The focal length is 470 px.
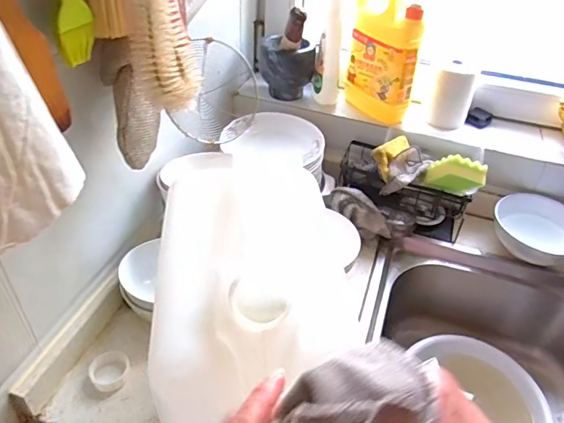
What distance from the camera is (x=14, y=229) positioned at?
9.30 inches

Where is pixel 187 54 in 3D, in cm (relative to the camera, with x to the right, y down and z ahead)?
(-9.2, -15.4, 45.9)

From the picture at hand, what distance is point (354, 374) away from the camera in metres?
0.225

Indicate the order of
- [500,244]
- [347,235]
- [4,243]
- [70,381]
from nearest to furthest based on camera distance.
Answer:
[4,243] < [70,381] < [347,235] < [500,244]

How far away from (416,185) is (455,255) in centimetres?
14.7

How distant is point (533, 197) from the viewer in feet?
2.607

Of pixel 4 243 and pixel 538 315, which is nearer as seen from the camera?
pixel 4 243

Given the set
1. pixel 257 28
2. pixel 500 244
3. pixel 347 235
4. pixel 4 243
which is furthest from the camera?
pixel 257 28

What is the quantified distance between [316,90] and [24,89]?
715 mm

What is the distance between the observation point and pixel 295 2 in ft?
2.909

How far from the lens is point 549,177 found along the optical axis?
79.2 centimetres

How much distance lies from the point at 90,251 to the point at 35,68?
272mm

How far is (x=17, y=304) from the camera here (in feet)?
1.699

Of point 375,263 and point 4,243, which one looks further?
point 375,263

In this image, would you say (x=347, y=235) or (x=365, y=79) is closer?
(x=347, y=235)

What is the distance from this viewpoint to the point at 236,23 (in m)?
0.854

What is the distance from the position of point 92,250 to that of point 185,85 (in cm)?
27.9

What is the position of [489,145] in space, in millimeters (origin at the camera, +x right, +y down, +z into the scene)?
(390, -124, 857)

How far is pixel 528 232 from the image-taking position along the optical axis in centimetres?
79.1

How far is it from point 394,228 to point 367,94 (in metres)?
0.249

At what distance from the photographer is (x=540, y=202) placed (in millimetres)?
789

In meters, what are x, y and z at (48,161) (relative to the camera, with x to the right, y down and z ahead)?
(-0.116, -0.025, 0.241)

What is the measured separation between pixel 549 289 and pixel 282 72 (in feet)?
1.957
